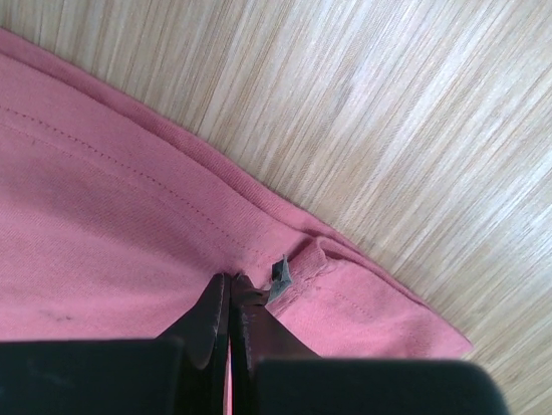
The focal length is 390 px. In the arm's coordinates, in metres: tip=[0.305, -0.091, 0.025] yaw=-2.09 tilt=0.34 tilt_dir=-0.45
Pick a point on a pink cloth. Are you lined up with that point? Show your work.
Pink cloth: at (77, 218)
Where the gripper would land: (232, 271)
Gap right in the image: about -0.056 m
Gap up in the image: about 0.024 m
Image right, in the arm's axes = (cos(yaw), sin(yaw)) = (cos(-2.09), sin(-2.09)) = (-0.496, -0.868)
Image up, in the arm's axes = (-sin(yaw), cos(yaw)) = (0.868, -0.496)
Move = gap right * image right + gap up * image up = -0.056 * (-0.496, -0.868) + 0.024 * (0.868, -0.496) = (0.049, 0.037) m
New position = tip + move = (0.305, -0.091) + (0.049, 0.037) = (0.354, -0.054) m
Distance to move = sqrt(0.049^2 + 0.037^2) = 0.061 m
Lined up (within 0.02 m)? 0.061 >= 0.02, so no
